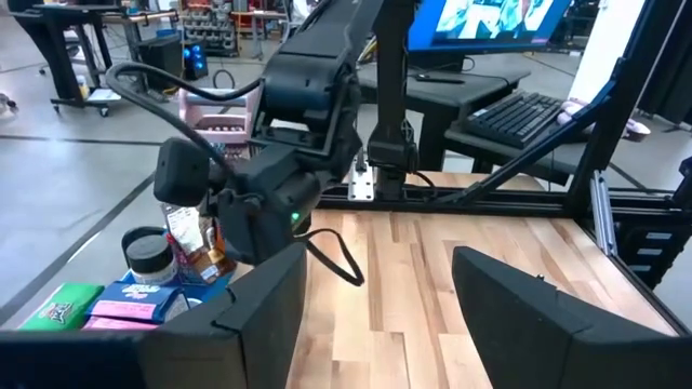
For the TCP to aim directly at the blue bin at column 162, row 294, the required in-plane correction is 0.177 m to the left and 0.132 m down.
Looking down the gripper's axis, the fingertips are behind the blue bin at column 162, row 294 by 0.165 m.
